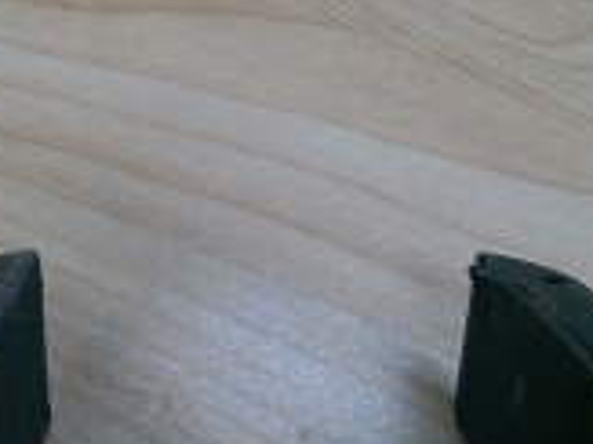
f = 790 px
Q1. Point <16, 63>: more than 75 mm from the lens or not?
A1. yes

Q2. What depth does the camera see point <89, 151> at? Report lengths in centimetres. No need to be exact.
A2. 13 cm from the camera.

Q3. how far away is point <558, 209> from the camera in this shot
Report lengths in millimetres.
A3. I'd say 130 mm.

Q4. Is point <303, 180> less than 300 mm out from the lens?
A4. yes

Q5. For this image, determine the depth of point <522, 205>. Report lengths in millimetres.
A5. Depth: 130 mm.

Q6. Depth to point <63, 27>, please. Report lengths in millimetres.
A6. Roughly 141 mm.

